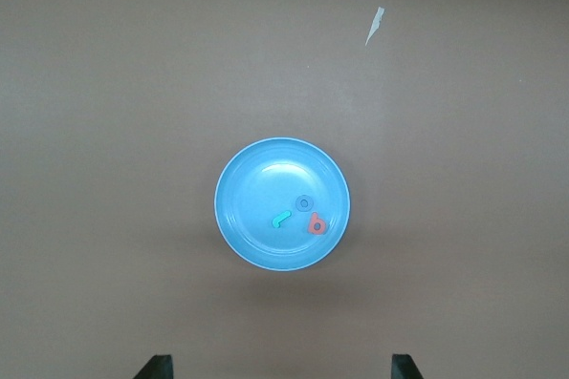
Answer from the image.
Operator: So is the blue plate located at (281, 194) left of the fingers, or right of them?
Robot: left
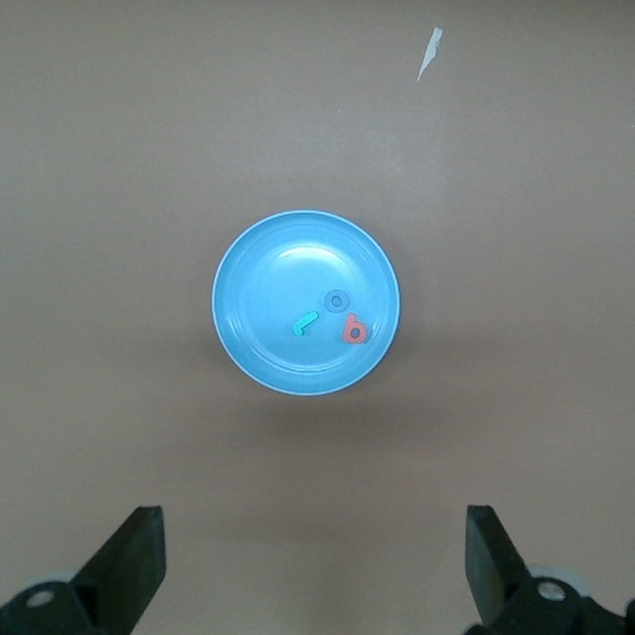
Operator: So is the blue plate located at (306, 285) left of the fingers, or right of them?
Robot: left
